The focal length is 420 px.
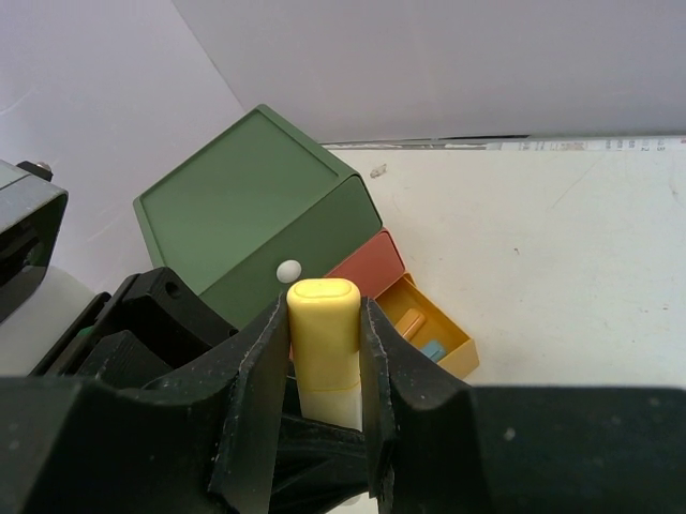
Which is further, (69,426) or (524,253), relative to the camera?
(524,253)

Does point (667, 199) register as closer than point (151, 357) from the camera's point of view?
No

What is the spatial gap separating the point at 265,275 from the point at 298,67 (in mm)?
471

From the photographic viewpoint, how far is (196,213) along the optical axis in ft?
1.29

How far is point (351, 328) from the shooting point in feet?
0.44

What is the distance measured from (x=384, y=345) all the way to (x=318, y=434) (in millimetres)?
69

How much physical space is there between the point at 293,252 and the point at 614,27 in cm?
42.7

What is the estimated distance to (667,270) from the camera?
408mm

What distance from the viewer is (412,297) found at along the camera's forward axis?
0.49 m

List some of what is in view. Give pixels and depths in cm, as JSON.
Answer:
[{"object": "shut green top drawer", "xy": [248, 203], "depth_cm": 37.0}, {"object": "white knob", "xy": [286, 272], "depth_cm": 34.2}]

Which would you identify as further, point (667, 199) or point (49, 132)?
point (49, 132)

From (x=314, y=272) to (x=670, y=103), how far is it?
1.542 ft

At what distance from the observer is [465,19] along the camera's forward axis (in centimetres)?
50.7

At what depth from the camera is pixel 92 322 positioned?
0.494ft

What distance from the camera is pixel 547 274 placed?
455mm

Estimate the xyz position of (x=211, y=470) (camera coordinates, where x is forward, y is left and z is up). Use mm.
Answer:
(63, 20, -31)

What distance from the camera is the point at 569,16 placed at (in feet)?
1.50

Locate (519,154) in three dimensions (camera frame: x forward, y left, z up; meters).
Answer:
(0.574, -0.241, 0.150)
